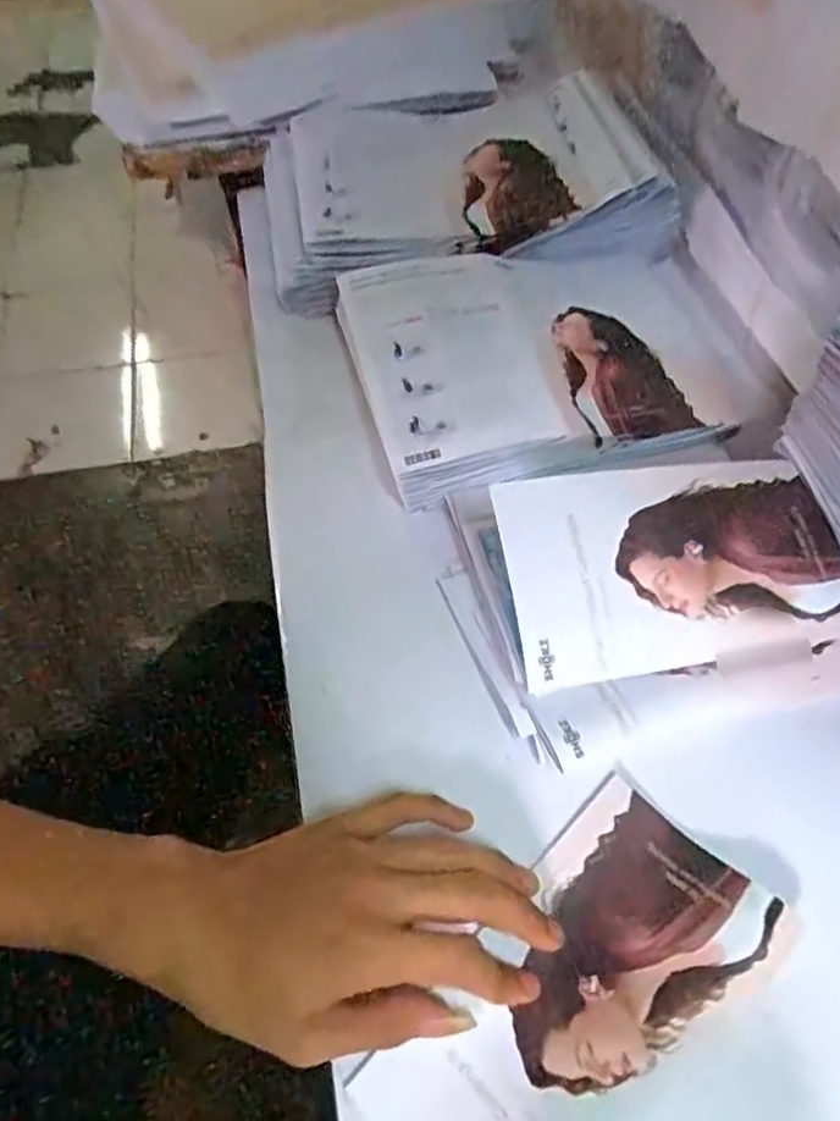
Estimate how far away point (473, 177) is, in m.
0.536
